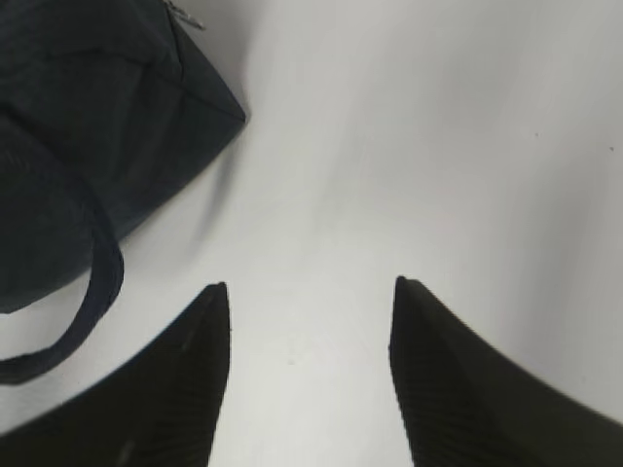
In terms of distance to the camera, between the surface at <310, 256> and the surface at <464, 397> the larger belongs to the surface at <310, 256>.
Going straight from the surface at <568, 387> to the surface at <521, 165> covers 6 in.
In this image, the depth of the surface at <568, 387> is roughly 12 in.
